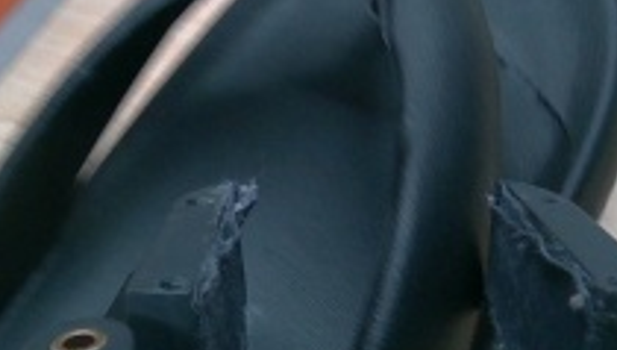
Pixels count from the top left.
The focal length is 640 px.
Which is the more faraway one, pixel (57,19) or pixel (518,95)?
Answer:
pixel (57,19)
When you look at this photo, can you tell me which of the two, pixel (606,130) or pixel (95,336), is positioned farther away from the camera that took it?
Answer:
pixel (606,130)
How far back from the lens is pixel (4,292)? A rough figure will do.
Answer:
16 cm
